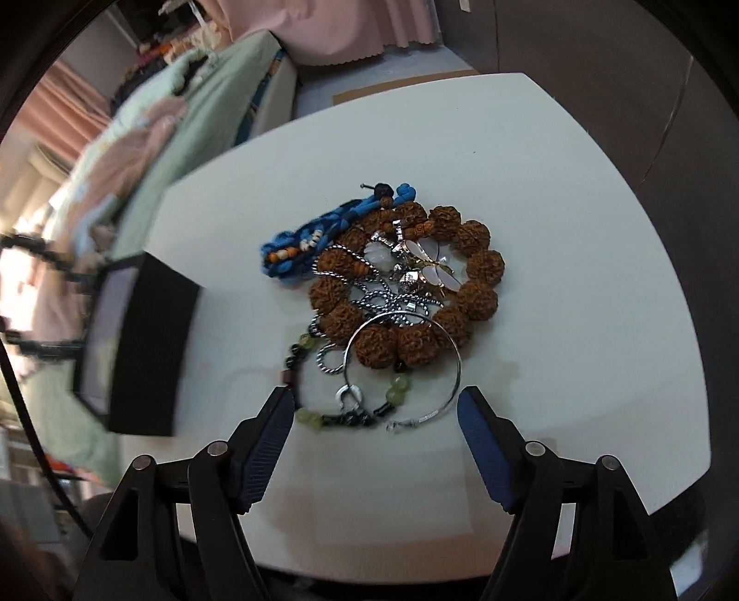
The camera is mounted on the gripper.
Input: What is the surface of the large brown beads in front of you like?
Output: They are rough and bumpy, with deep grooves all over.
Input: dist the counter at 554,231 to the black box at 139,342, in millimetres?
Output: approximately 259 millimetres
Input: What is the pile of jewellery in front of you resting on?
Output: A white table
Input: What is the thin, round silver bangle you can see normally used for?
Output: It is worn around the wrist as jewellery.
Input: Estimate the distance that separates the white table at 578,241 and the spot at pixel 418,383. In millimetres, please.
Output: approximately 117 millimetres
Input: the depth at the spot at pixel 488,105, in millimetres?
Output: approximately 171 millimetres
